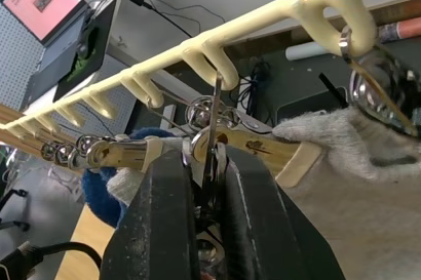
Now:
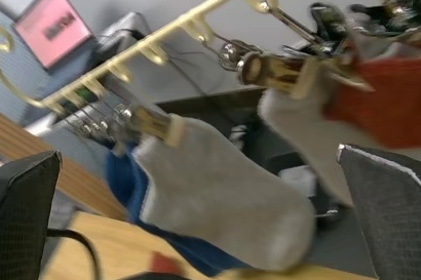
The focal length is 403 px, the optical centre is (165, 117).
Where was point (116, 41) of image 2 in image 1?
[109, 5]
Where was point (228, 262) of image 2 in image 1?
hidden
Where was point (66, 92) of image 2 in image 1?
moved
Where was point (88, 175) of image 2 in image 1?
hidden
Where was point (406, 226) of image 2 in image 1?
on the gripper
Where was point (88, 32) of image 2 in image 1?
out of view
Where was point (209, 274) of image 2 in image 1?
hidden
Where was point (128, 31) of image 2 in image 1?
out of view
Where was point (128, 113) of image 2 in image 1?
moved
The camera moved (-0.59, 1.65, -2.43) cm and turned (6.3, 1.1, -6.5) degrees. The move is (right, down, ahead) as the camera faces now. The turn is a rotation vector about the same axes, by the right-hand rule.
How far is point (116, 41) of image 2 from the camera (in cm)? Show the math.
In image 1: (109, 5)
Lens distortion: small
Corrected for the turn = (109, 5) rotated by (-6.3, -1.1, 6.5) degrees = (113, 45)
Shift in y = 45 - 41 = 4 px, too small to triangulate
Depth by eye ≈ 122.4 cm
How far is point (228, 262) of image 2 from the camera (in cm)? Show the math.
In image 1: hidden, so can't triangulate
Depth by eye ≈ 34.2 cm
